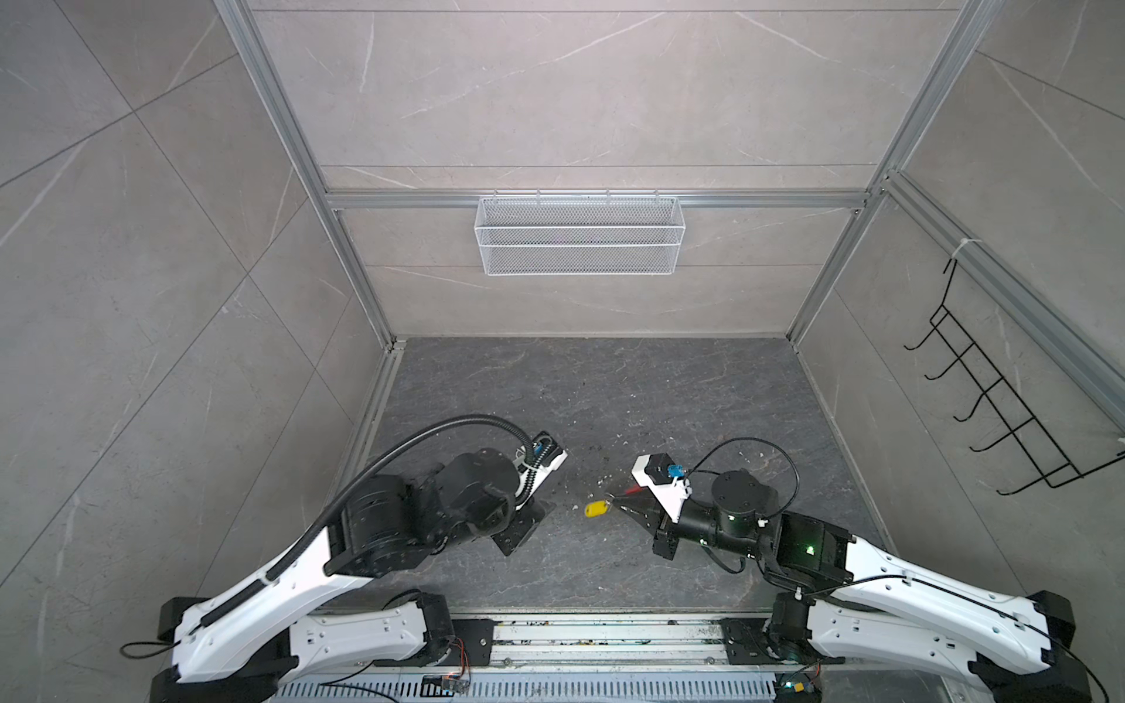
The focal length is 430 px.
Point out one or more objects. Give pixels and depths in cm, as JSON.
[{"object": "aluminium base rail", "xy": [524, 643], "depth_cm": 76.4}]
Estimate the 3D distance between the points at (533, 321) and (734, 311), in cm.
57.0
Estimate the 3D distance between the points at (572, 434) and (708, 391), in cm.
37.6
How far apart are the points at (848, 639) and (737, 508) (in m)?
0.31
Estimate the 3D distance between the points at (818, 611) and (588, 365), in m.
0.72
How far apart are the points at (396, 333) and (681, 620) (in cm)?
103.1
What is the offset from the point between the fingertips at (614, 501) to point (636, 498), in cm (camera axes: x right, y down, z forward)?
2.8, -1.4, -3.3
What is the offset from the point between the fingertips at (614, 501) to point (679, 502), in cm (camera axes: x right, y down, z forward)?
8.2, -1.7, -6.5
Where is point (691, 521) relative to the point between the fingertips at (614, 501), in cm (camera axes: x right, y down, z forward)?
9.4, 0.2, -8.3
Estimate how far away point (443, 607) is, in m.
0.68
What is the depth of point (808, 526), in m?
0.51
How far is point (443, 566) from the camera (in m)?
0.84
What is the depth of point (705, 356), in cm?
118.4
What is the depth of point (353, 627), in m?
0.58
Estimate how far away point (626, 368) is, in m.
1.16
